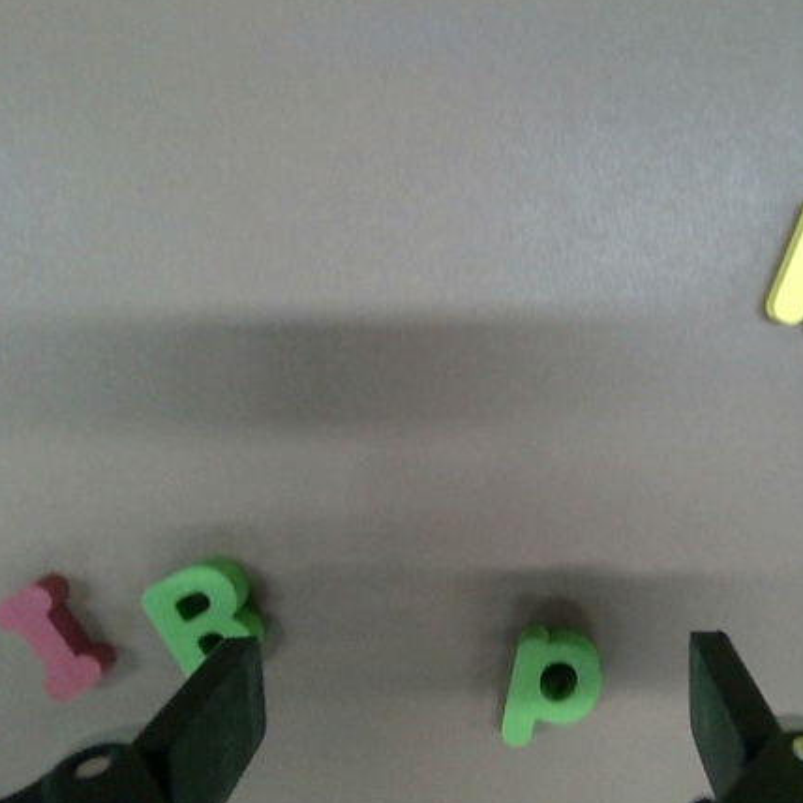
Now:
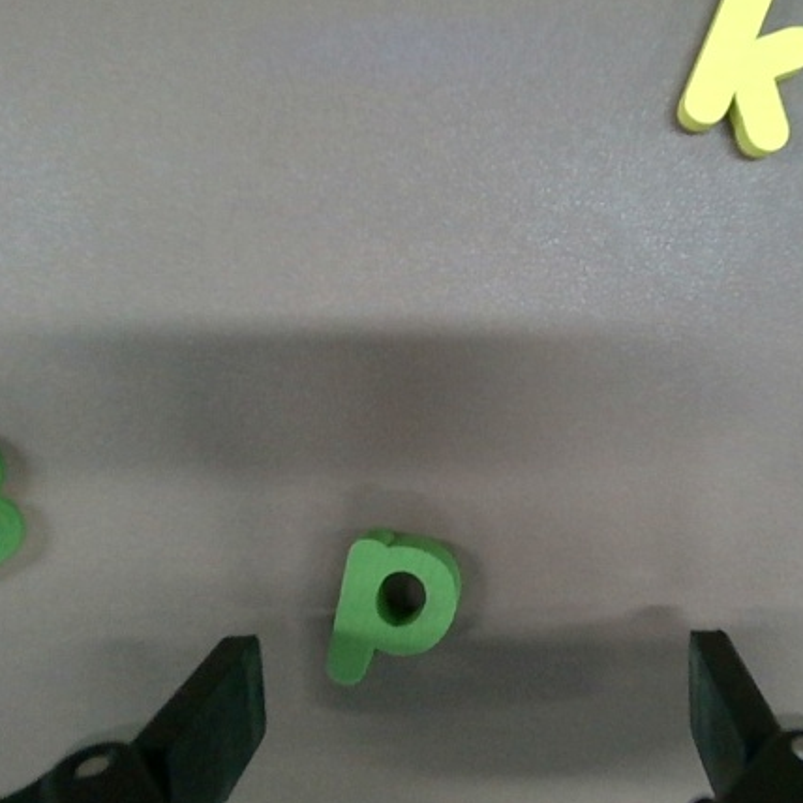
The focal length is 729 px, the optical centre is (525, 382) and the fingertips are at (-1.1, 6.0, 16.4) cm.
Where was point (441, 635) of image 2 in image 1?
[590, 706]
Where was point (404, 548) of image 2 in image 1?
[560, 644]
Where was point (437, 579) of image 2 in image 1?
[586, 665]
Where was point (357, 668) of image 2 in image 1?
[524, 733]
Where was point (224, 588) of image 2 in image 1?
[418, 672]
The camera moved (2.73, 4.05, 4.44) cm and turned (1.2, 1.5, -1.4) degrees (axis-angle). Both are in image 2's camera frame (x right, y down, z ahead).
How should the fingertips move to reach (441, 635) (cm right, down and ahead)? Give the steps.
Same point in image 1: (590, 706)
Lens distortion: small
Without the rotation = (590, 706) rotated by (-1.2, -1.5, 1.4) degrees = (563, 725)
Disparity in x = 563 − 441 = 122 px
Pixels from centre = 563 − 525 = 38 px
Depth = (focal length × move right − pixels from centre × move ahead) / disparity = (729 × 2.73 − 38 × 4.44) / 122 = (1990.17 − 168.72) / 122 = 1821.45 / 122 = 14.9 cm
Right of the camera = (x − centre x) × depth / focal length = (441 − 525) × 14.9 / 729 = -1.7 cm
Down from the camera = (y − centre y) × depth / focal length = (635 − 382) × 14.9 / 729 = 5.2 cm
From the fingertips = (right, down, depth) − fingertips = (-1.7, 5.2, 14.9) − (-1.1, 6.0, 16.4) = (-0.6, -0.8, -1.5) cm
Would closing now pinch that exact spot? yes
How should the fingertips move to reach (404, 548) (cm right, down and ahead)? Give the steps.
Same point in image 1: (560, 644)
Lens distortion: small
Without the rotation = (560, 644) rotated by (-1.2, -1.5, 1.4) degrees = (534, 662)
Disparity in x = 534 − 404 = 130 px
Pixels from centre = 534 − 525 = 9 px
Depth = (focal length × move right − pixels from centre × move ahead) / disparity = (729 × 2.73 − 9 × 4.44) / 130 = (1990.17 − 39.96) / 130 = 1950.21 / 130 = 15.0 cm
Right of the camera = (x − centre x) × depth / focal length = (404 − 525) × 15.0 / 729 = -2.5 cm
Down from the camera = (y − centre y) × depth / focal length = (548 − 382) × 15.0 / 729 = 3.4 cm
From the fingertips = (right, down, depth) − fingertips = (-2.5, 3.4, 15.0) − (-1.1, 6.0, 16.4) = (-1.4, -2.6, -1.4) cm
Would closing now pinch that exact spot? no
